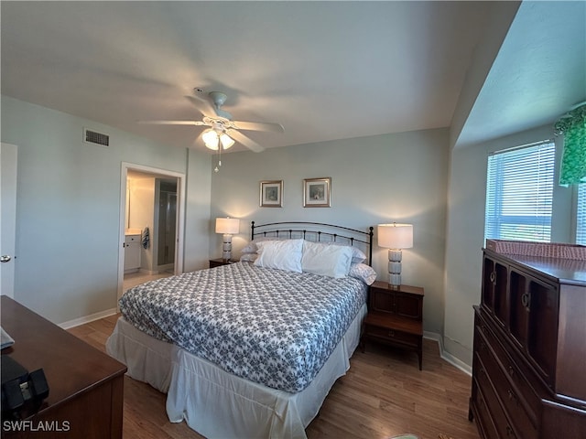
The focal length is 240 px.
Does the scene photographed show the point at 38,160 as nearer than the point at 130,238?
Yes

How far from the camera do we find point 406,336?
2.47 metres

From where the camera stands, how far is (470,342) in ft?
7.88

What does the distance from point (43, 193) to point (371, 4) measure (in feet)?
12.2

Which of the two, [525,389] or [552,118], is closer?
[525,389]

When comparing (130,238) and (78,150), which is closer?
(78,150)

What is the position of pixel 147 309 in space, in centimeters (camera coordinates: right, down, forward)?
(-118, 73, 197)

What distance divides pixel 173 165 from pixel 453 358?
4677mm

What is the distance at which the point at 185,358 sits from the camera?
1.76 metres

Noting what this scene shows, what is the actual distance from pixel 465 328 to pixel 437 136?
2.18 m

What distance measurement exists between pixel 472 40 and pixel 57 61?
9.85 ft

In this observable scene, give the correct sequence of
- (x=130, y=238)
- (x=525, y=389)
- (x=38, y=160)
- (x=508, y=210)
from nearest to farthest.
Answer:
(x=525, y=389) → (x=508, y=210) → (x=38, y=160) → (x=130, y=238)

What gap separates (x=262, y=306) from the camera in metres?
1.87

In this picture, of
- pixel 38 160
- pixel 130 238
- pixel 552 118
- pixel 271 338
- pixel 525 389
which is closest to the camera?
pixel 525 389

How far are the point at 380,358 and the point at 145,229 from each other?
5.64 m

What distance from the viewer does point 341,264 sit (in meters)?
2.89

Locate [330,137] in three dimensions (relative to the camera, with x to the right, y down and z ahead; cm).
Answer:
(53, -118, 349)

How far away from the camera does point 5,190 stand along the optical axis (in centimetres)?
238

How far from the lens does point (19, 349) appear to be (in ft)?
3.33

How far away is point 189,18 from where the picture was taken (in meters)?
1.45

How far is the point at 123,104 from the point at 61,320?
2698 millimetres

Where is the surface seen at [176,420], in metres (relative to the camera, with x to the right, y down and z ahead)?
(-0.82, 1.42, 1.71)

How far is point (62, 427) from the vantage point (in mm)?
811
